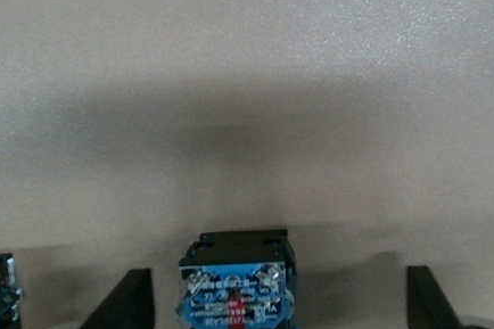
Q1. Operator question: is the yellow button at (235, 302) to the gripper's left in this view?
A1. yes

